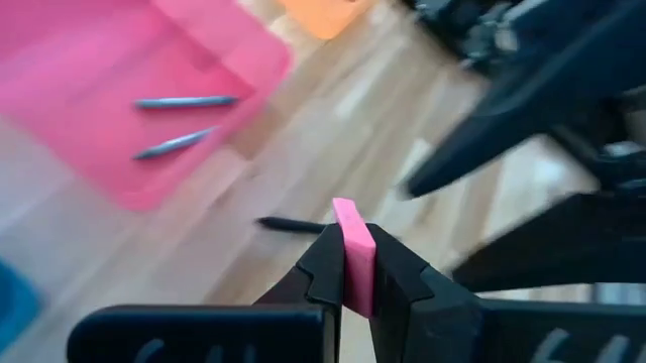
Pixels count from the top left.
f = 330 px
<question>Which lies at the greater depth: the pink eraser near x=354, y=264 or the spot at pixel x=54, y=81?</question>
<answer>The spot at pixel x=54, y=81</answer>
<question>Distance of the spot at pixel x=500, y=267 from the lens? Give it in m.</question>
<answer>About 0.128 metres</answer>
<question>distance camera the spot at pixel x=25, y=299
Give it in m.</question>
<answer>About 0.208 metres</answer>
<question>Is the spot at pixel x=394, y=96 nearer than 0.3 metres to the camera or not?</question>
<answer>No</answer>
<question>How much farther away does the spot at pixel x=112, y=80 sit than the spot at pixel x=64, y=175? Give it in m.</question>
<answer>About 0.038 metres</answer>
